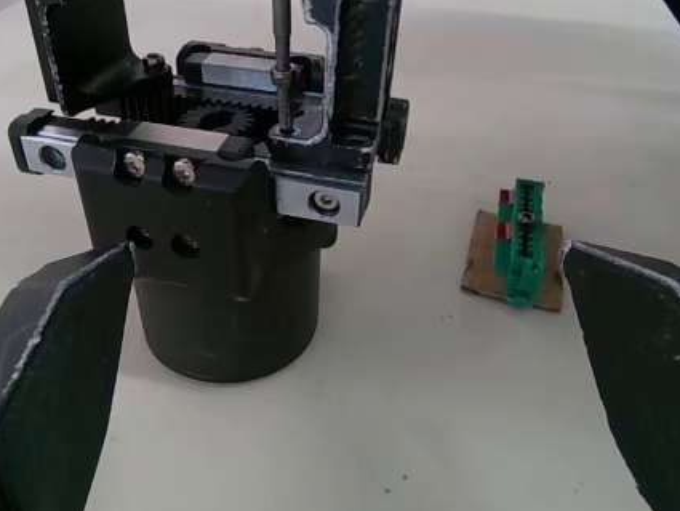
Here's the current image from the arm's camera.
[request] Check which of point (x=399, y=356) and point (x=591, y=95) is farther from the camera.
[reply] Point (x=591, y=95).
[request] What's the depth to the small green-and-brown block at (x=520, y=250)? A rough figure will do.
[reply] 19 cm.
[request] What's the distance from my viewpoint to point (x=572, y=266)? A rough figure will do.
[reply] 10 cm.
